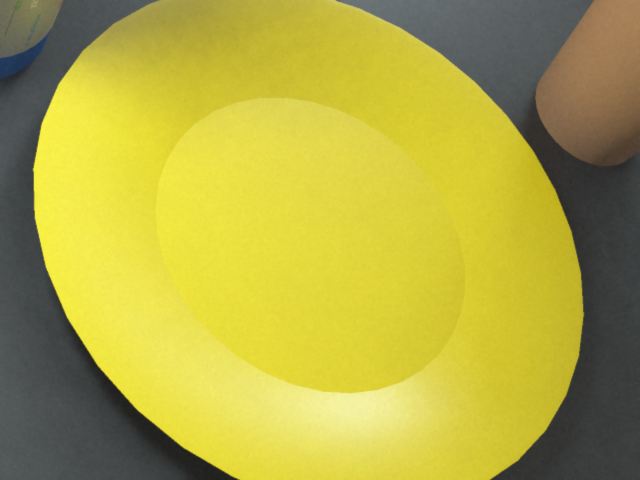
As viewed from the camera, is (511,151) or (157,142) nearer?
(157,142)

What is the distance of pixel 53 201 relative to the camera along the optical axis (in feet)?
1.71

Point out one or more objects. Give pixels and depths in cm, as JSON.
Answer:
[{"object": "plate", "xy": [307, 244], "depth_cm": 57.2}]

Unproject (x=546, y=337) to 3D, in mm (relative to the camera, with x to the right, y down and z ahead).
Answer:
(93, 40, 586)

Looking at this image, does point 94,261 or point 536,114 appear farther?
point 536,114

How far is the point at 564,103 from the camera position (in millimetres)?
648

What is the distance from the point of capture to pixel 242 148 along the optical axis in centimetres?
58.2

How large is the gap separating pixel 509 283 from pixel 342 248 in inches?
2.91

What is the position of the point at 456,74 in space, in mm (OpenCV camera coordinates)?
(61, -74, 637)

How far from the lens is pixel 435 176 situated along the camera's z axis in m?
0.62

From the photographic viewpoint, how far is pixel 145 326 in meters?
0.52

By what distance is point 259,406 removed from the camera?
520mm

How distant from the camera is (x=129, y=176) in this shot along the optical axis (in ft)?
1.80

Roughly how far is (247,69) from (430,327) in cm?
13.2

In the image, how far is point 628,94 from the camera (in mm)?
618

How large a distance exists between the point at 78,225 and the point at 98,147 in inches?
1.46

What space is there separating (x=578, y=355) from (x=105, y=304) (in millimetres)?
199

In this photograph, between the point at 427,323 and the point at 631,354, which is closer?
the point at 427,323
